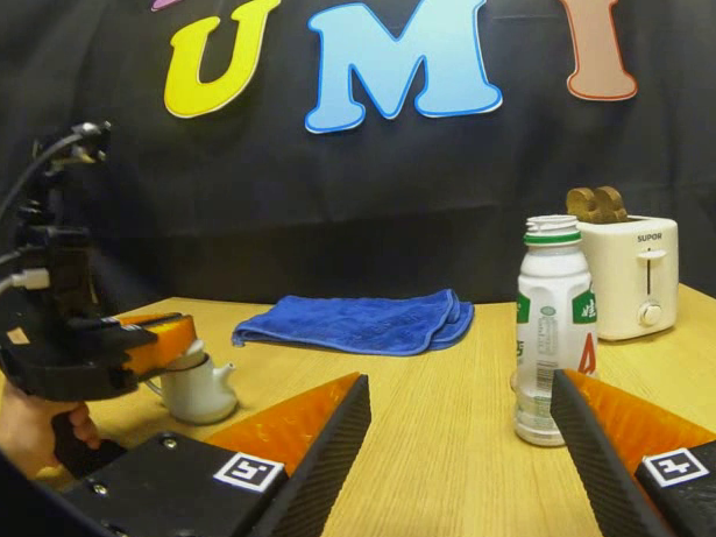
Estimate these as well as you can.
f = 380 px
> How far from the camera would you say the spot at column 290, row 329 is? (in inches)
Estimated at 21.4 inches.
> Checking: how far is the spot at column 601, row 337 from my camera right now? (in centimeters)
38.6 centimeters or so.
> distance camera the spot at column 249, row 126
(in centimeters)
Its depth is about 65.9 centimeters.
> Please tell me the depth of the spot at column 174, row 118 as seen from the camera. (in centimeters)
Around 71.6 centimeters.
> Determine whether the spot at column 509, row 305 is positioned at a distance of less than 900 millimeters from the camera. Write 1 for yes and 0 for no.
1
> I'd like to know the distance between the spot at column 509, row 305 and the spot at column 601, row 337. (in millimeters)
Roughly 225 millimeters.
